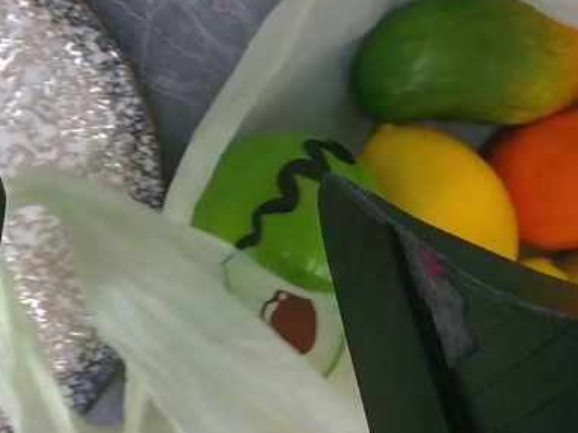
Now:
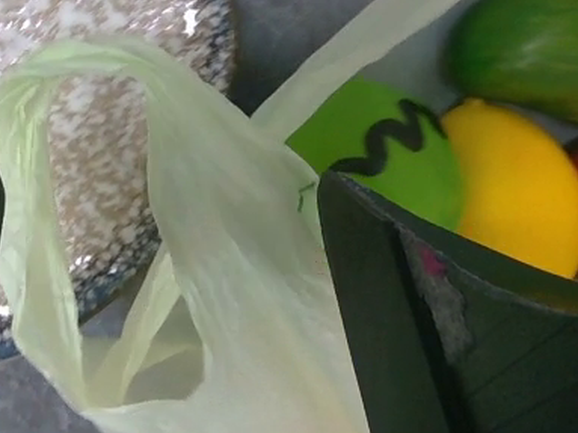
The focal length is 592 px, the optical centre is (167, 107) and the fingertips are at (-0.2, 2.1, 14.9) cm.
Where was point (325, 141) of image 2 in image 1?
[241, 192]
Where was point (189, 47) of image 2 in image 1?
[116, 138]
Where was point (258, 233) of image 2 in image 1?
[190, 311]
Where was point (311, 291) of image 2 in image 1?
[247, 353]
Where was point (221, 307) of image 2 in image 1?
[178, 383]
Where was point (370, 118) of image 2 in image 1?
[279, 162]
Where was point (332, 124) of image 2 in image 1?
[246, 179]
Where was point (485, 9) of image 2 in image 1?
[369, 47]
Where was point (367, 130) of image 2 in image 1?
[278, 173]
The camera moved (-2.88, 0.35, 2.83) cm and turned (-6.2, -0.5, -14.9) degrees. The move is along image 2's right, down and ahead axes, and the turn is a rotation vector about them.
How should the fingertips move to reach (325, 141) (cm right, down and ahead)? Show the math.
Match in image 1: (241, 192)
Lens distortion: small
With the camera's turn undone = (241, 192) rotated by (6.2, 0.5, 14.9) degrees = (229, 145)
Parallax in x = 229 − 325 = -96 px
Pixels from centre = 229 − 167 = 62 px
Depth = (focal length × move right − pixels from centre × move ahead) ÷ parallax = (592 × (-2.88) − 62 × 2.83) ÷ (-96) = (-1704.96 − 175.46) ÷ (-96) = -1880.42 ÷ (-96) = 19.6 cm
Right of the camera = (x − centre x) × depth ÷ focal length = (325 − 167) × 19.6 ÷ 592 = 5.2 cm
Down from the camera = (y − centre y) × depth ÷ focal length = (141 − 107) × 19.6 ÷ 592 = 1.1 cm
Offset = (right, down, depth) − fingertips = (5.2, 1.1, 19.6) − (-0.2, 2.1, 14.9) = (5.4, -1.0, 4.7) cm
If I closed now, would that point be between the fingertips? no
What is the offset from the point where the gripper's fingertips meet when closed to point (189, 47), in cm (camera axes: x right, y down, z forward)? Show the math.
Match in image 1: (116, 138)
Lens distortion: small
With the camera's turn undone = (116, 138) rotated by (6.2, 0.5, 14.9) degrees = (123, 61)
Parallax in x = 123 − 189 = -66 px
Pixels from centre = 123 − 167 = -44 px
Depth = (focal length × move right − pixels from centre × move ahead) ÷ parallax = (592 × (-2.88) − (-44) × 2.83) ÷ (-66) = (-1704.96 − (-124.52)) ÷ (-66) = -1580.44 ÷ (-66) = 23.9 cm
Right of the camera = (x − centre x) × depth ÷ focal length = (189 − 167) × 23.9 ÷ 592 = 0.9 cm
Down from the camera = (y − centre y) × depth ÷ focal length = (47 − 107) × 23.9 ÷ 592 = -2.4 cm
Offset = (right, down, depth) − fingertips = (0.9, -2.4, 23.9) − (-0.2, 2.1, 14.9) = (1.1, -4.5, 9.0) cm
If I closed now, would that point be between the fingertips? no
